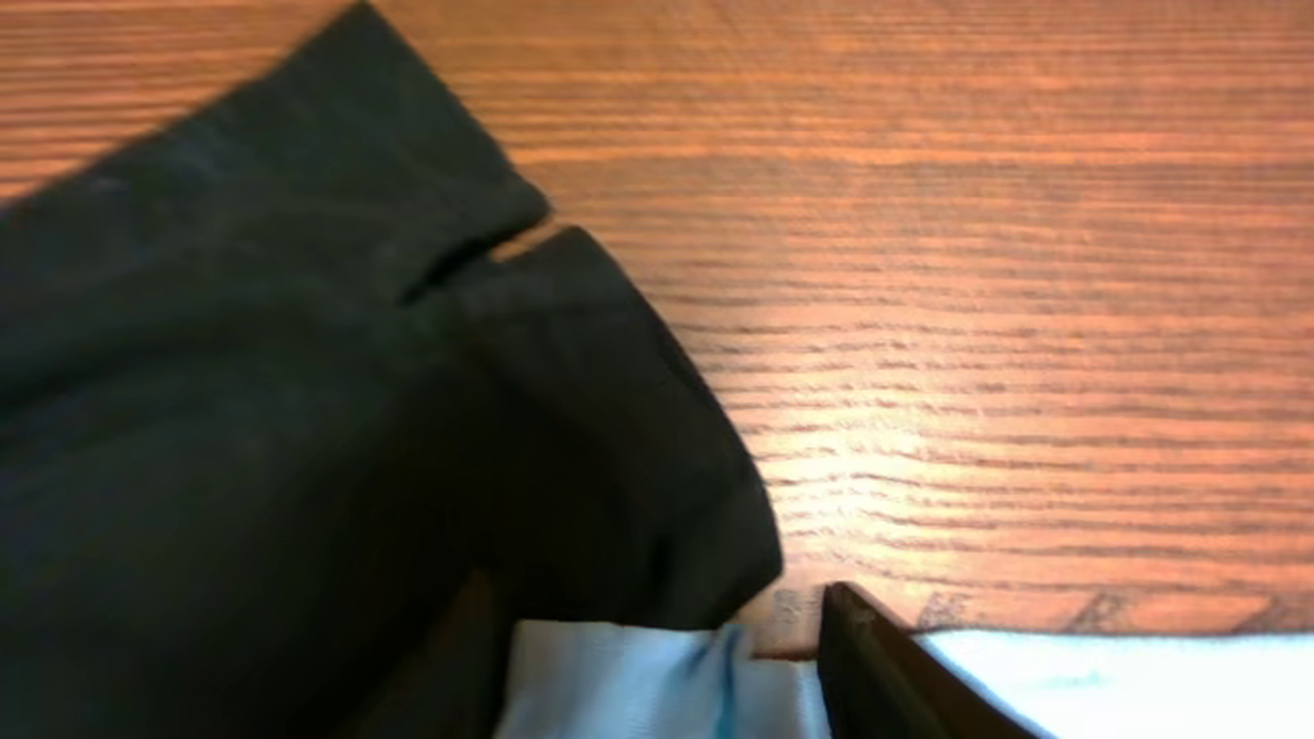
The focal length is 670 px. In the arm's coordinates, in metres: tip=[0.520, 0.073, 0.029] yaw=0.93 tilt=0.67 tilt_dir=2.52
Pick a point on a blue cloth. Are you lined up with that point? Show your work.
Blue cloth: pixel (608, 680)
Spot straight below the gripper: (655, 590)
Error right in the image ≈ -0.008 m
Error up in the image ≈ -0.016 m
Image right, in the arm's axes = (cos(yaw), sin(yaw)) = (cos(0.93), sin(0.93)) = (0.598, 0.802)
Image up, in the arm's axes = (-sin(yaw), cos(yaw)) = (-0.802, 0.598)
Move = error right × image right + error up × image up = -0.008 × (0.598, 0.802) + (-0.016) × (-0.802, 0.598) = (0.008, -0.016) m
Target = tip + move = (0.520, 0.073) + (0.008, -0.016) = (0.528, 0.057) m
Distance to move = √(0.008² + (-0.016)²) = 0.018 m
Lined up (within 0.02 m)? 0.018 < 0.02, so yes
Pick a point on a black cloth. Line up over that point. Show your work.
Black cloth: pixel (362, 438)
Spot straight below the gripper: (655, 590)
Error right in the image ≈ -0.054 m
Error up in the image ≈ 0.026 m
Image right, in the arm's axes = (cos(yaw), sin(yaw)) = (cos(0.93), sin(0.93)) = (0.598, 0.802)
Image up, in the arm's axes = (-sin(yaw), cos(yaw)) = (-0.802, 0.598)
Move = error right × image right + error up × image up = -0.054 × (0.598, 0.802) + 0.026 × (-0.802, 0.598) = (-0.053, -0.028) m
Target = tip + move = (0.520, 0.073) + (-0.053, -0.028) = (0.467, 0.045) m
Distance to move = √((-0.053)² + (-0.028)²) = 0.060 m
Lined up already (within 0.02 m)? 0.060 ≥ 0.02, so no
